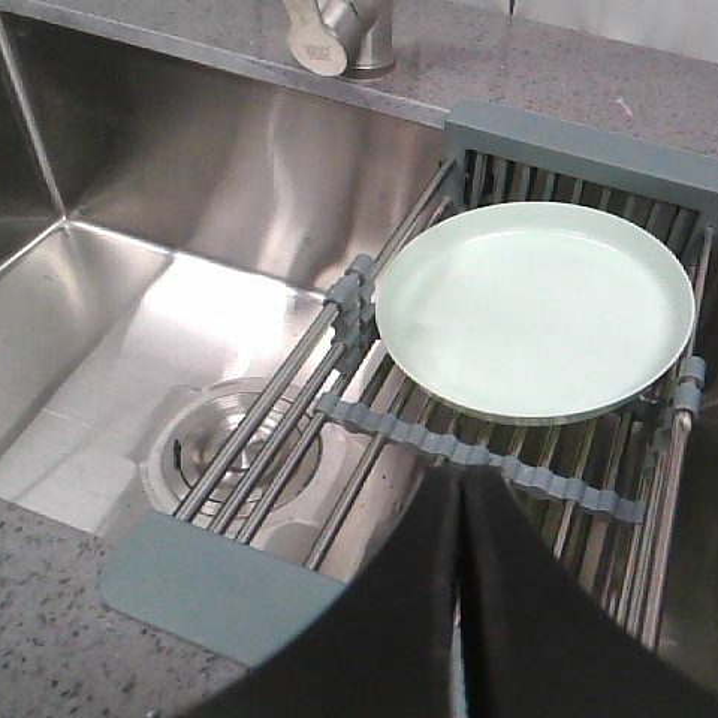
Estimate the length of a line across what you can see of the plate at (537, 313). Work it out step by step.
Physical size ≈ 17.1 cm
Edges: (376, 313), (694, 313)
Size in pixels = 694 - 376 = 318 px
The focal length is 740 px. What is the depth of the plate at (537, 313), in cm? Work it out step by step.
Depth = focal length · physical size / size in pixels = 740 · 17.1 / 318 = 39.8 cm
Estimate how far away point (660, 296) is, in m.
0.425
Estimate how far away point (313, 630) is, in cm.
7.2
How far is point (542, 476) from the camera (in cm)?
30.9
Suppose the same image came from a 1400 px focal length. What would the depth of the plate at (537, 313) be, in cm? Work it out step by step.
Depth = focal length · physical size / size in pixels = 1400 · 17.1 / 318 = 75.3 cm
